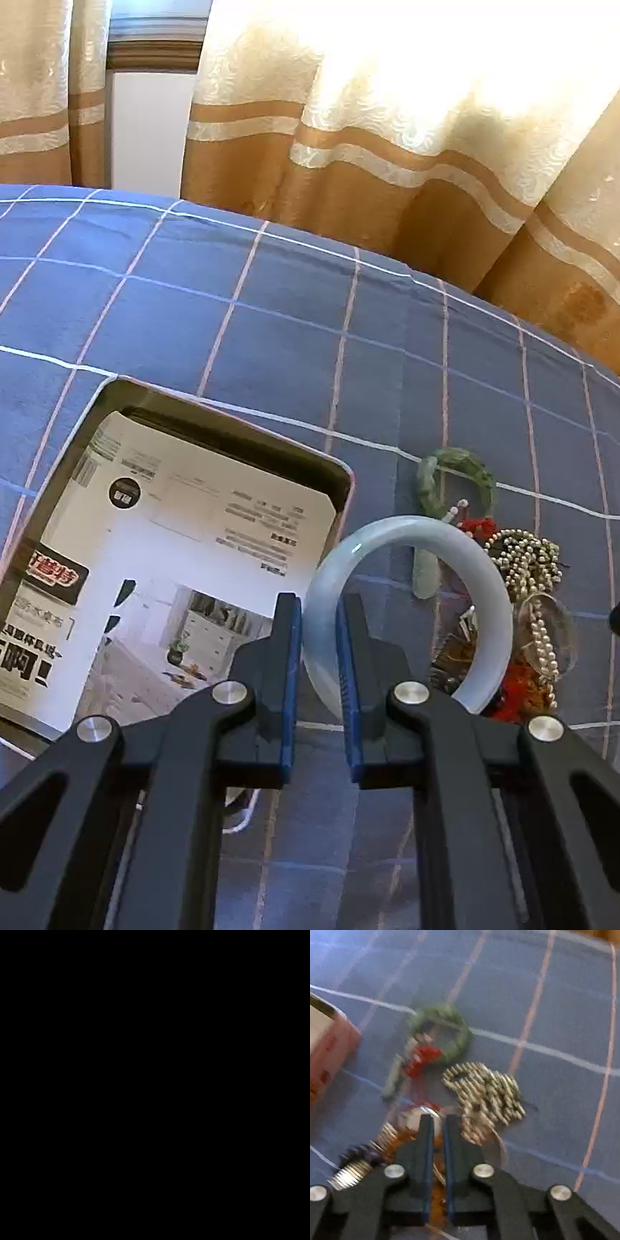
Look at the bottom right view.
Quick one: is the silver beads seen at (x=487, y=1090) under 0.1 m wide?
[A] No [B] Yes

B

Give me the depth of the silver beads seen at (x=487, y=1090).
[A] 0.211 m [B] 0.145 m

A

